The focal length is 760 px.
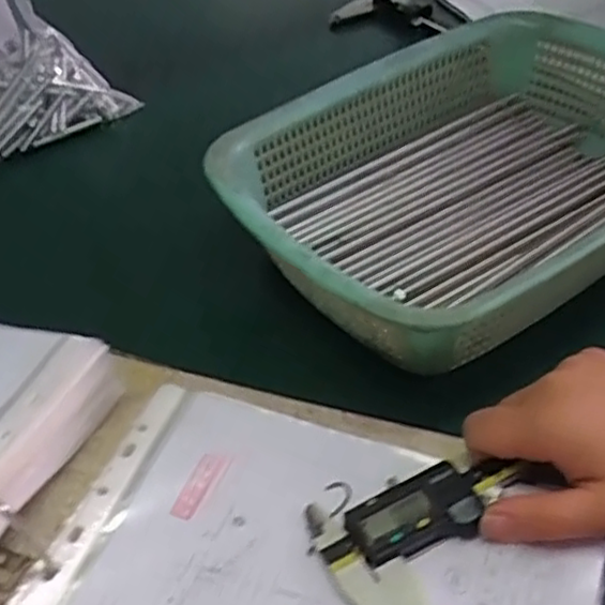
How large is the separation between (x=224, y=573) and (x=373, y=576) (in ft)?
0.220

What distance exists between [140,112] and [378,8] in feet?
0.809

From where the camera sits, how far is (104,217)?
0.654 m

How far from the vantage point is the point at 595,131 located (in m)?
0.552

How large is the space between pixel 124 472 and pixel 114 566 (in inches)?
1.91

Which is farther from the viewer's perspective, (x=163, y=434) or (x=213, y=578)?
(x=163, y=434)

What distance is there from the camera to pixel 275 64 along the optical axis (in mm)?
1594

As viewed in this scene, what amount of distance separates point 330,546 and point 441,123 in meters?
0.347

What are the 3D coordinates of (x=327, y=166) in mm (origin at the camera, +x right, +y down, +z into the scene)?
(17, -93, 526)

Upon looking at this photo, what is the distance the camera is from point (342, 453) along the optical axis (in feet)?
1.207

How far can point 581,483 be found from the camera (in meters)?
0.323

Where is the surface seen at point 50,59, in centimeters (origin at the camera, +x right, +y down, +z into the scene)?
(-19.2, -18.5, 60.1)

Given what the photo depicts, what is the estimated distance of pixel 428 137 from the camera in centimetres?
56.1

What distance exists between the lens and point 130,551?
34.3cm

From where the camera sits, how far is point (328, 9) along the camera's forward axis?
1.367 metres

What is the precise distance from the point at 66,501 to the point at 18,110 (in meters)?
0.335

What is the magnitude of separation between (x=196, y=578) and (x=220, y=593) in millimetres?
14

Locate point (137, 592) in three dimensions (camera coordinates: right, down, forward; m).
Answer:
(-0.073, 0.129, 0.330)

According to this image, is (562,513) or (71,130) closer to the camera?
(562,513)

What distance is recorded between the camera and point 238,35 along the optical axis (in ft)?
4.936

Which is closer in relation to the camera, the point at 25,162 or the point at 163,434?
the point at 163,434

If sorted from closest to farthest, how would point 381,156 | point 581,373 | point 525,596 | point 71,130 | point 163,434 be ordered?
point 525,596, point 581,373, point 163,434, point 381,156, point 71,130

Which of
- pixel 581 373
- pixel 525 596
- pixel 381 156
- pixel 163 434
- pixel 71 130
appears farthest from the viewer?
pixel 71 130
